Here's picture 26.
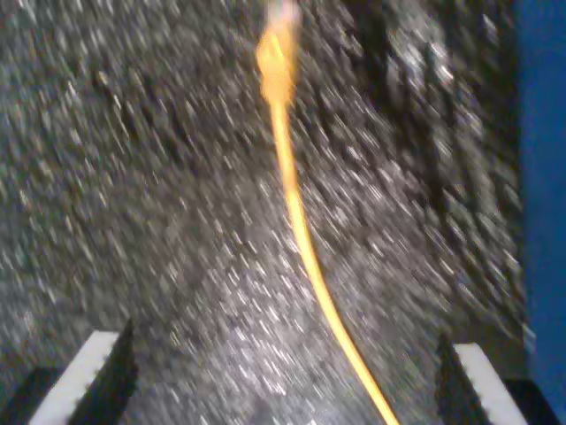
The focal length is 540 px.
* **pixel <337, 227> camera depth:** 25.7 cm.
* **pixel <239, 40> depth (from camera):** 22.0 cm.
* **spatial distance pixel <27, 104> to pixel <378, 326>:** 19.3 cm.
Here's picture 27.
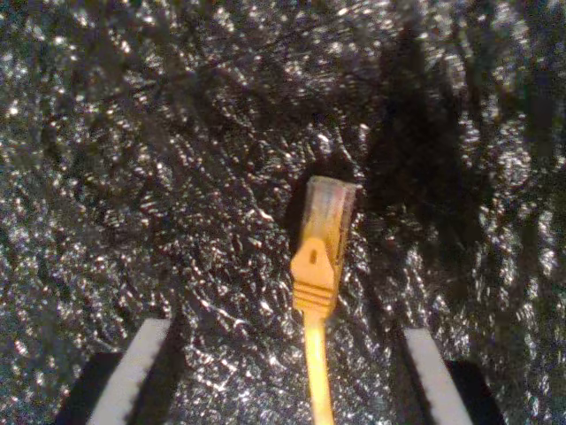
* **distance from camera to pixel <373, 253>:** 15.6 cm.
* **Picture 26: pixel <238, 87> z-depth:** 22.7 cm.
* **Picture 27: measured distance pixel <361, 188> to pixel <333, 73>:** 3.2 cm.
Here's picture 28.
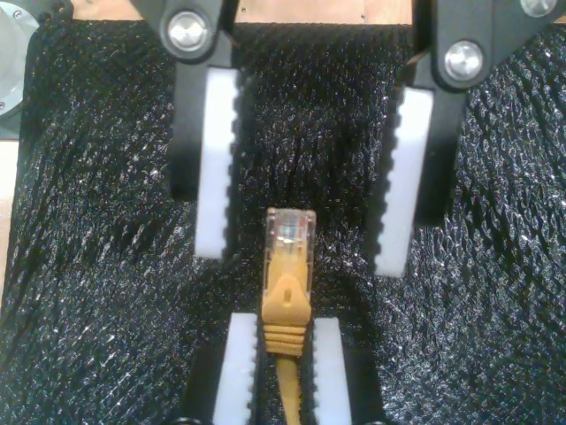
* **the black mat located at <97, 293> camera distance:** 38.5 cm.
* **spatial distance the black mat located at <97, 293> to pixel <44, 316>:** 4.1 cm.
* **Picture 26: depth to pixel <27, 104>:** 22.2 cm.
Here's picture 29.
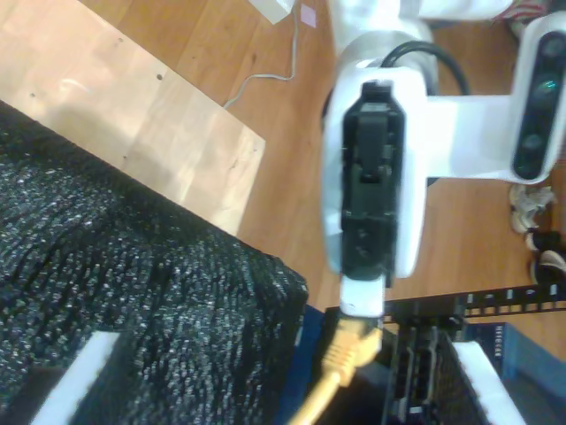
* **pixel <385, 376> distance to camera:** 60.2 cm.
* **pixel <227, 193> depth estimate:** 72.6 cm.
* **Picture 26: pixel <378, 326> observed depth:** 27.9 cm.
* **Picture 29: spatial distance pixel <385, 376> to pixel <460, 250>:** 204.6 cm.
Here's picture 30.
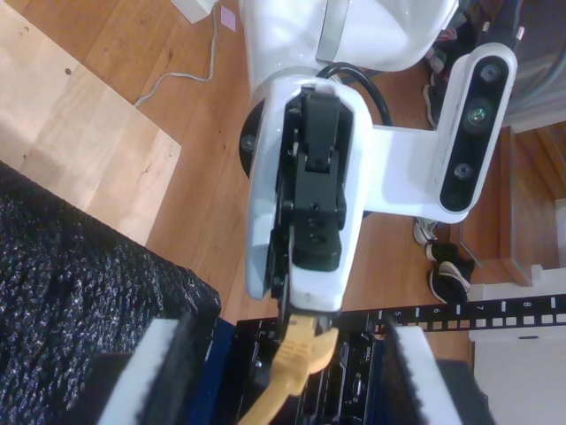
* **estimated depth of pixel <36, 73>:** 60.9 cm.
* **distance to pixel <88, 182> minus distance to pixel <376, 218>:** -210.5 cm.
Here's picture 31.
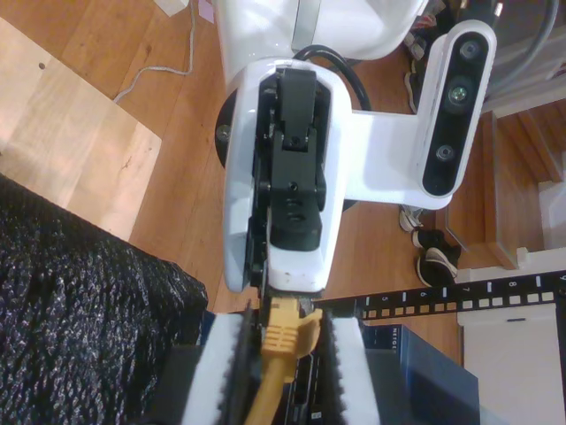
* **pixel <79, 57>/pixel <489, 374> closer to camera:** Pixel <79, 57>.
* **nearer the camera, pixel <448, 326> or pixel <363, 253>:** Pixel <363, 253>.
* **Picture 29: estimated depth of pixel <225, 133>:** 74.2 cm.
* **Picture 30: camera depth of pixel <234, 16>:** 213.7 cm.
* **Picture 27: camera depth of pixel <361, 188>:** 14.6 cm.
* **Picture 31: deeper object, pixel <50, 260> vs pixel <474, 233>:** Pixel <474, 233>.
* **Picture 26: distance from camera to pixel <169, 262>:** 25.6 cm.
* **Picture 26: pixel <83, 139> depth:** 23.0 cm.
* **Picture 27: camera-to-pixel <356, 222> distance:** 15.0 cm.
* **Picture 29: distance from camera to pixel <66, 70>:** 60.5 cm.
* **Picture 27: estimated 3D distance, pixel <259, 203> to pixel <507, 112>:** 6.9 cm.
